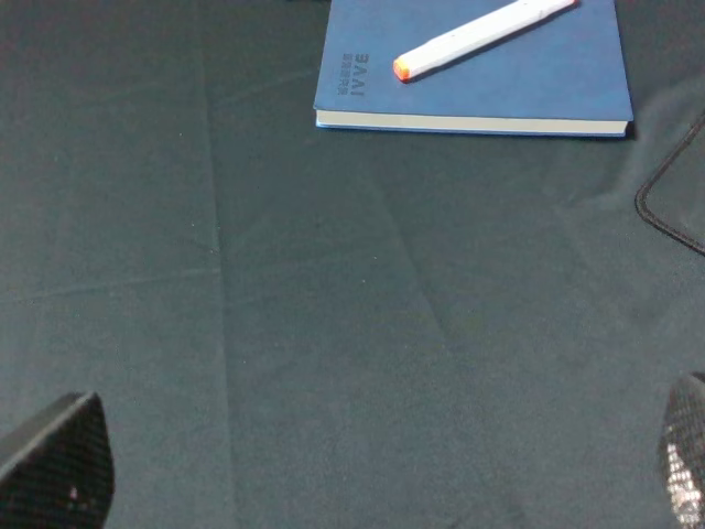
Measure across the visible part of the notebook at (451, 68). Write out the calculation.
Actual size ≈ 20.6 cm
Opposite edges: (321, 68), (625, 68)
Apparent size = 625 - 321 = 304 px
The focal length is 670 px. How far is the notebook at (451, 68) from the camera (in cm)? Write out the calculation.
Distance from the camera = focal length * actual size / apparent size = 670 * 20.6 / 304 = 45.4 cm
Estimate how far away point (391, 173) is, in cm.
43.6
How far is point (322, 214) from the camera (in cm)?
41.9
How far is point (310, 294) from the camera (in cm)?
38.2
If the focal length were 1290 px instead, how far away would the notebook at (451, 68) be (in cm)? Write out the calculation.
Distance from the camera = focal length * actual size / apparent size = 1290 * 20.6 / 304 = 87.4 cm
